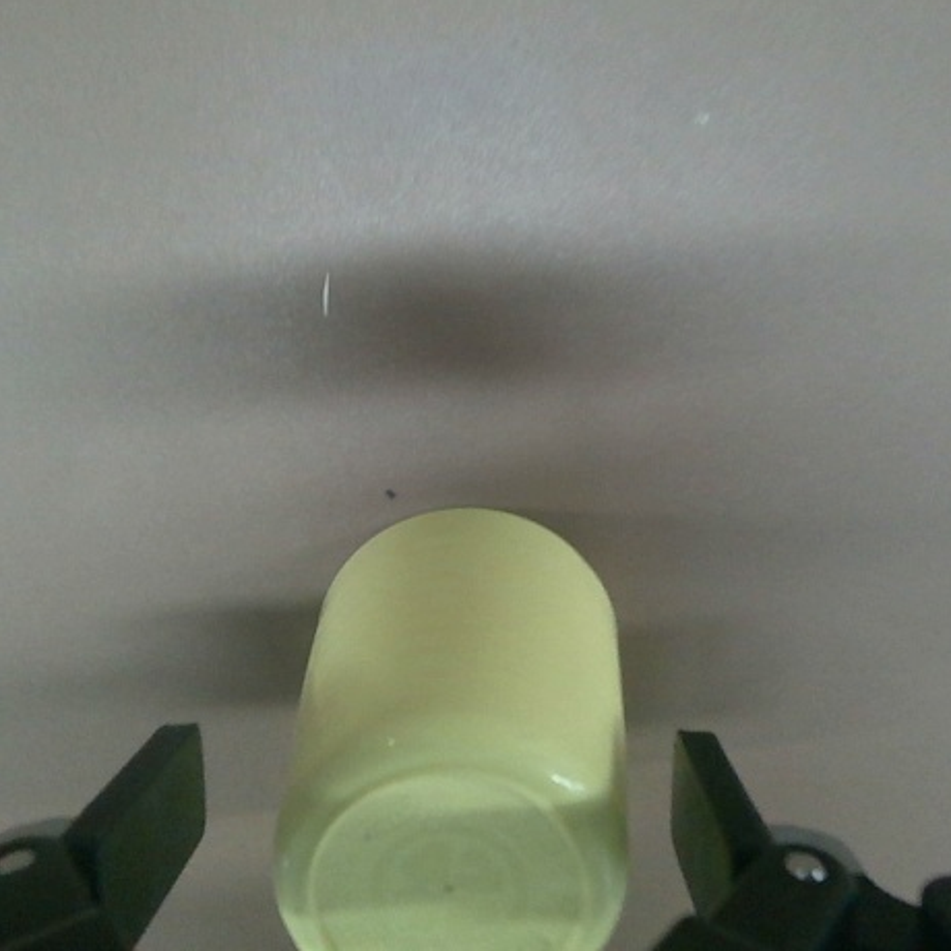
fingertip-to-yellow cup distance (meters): 0.05
